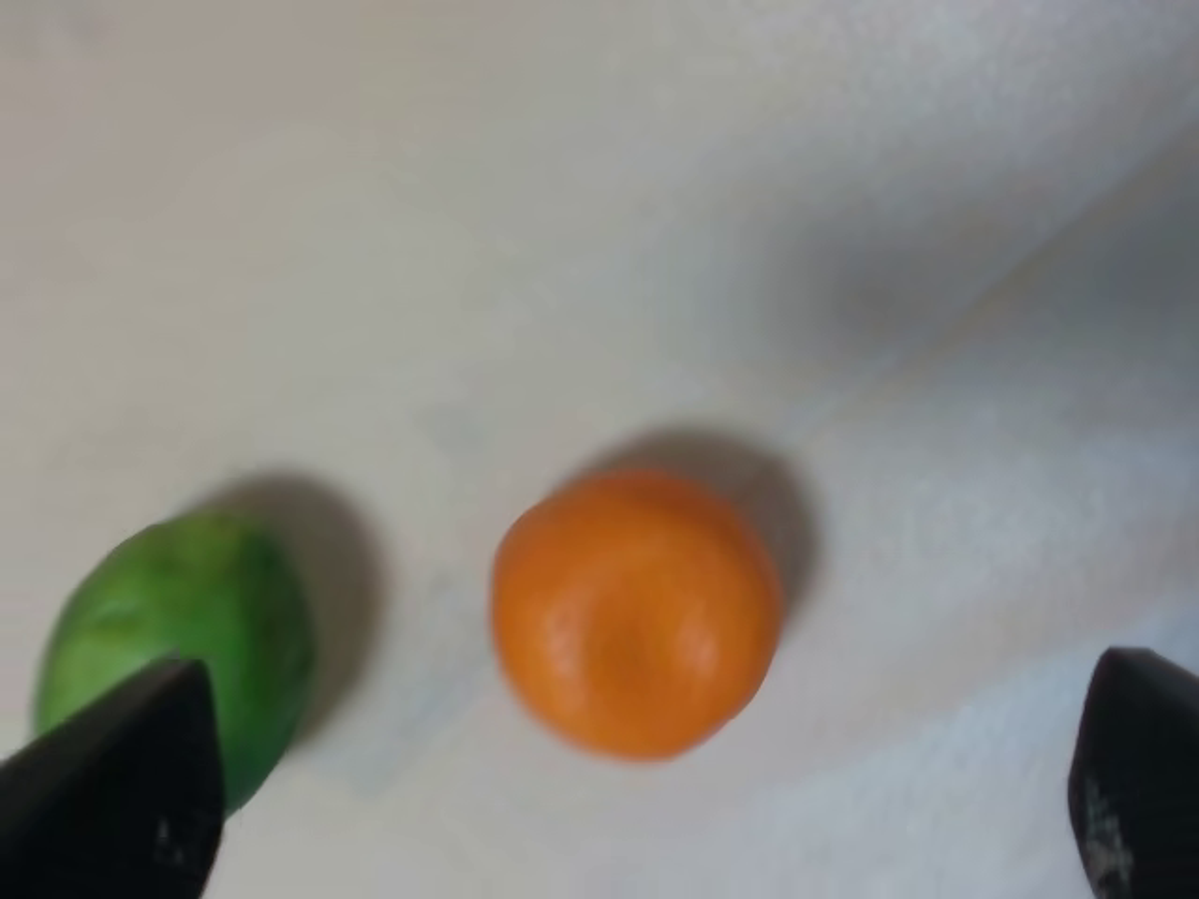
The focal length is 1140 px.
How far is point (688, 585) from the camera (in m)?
0.228
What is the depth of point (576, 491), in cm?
24.1
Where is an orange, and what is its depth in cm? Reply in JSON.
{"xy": [637, 613], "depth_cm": 22.8}
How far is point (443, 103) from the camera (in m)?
0.255
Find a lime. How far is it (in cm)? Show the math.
Location: (178, 633)
Edges: (72, 595), (308, 695)
Apparent span = sqrt((308 - 72)^2 + (695 - 595)^2) = 256 px
Real span ≈ 5.4 cm
Depth = focal length * real span / apparent span = 1140 * 5.4 / 256 = 24.0 cm
